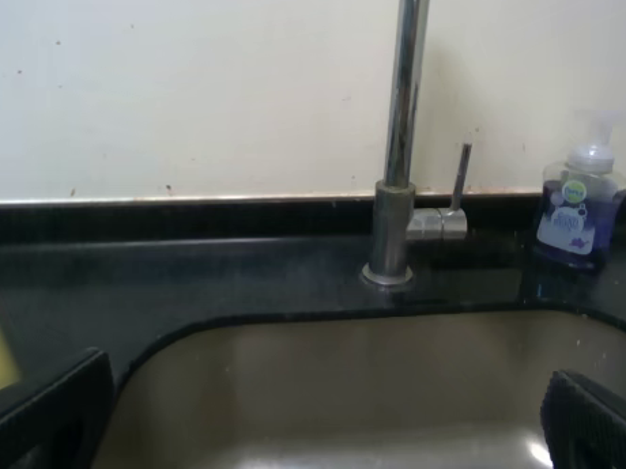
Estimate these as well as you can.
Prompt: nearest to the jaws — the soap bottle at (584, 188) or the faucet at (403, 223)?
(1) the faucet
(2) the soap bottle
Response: 1

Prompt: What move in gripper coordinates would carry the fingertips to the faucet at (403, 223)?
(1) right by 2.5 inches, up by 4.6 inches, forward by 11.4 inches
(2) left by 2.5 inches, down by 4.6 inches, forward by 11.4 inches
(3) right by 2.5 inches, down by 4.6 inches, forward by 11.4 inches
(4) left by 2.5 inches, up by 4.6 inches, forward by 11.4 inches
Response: 3

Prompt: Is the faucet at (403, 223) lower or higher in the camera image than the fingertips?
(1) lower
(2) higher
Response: 2

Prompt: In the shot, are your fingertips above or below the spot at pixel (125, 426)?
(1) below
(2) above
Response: 2

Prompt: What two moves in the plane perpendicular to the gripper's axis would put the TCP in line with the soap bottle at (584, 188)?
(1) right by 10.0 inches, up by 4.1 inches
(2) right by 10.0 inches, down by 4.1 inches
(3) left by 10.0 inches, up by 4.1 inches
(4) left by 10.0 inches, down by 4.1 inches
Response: 2

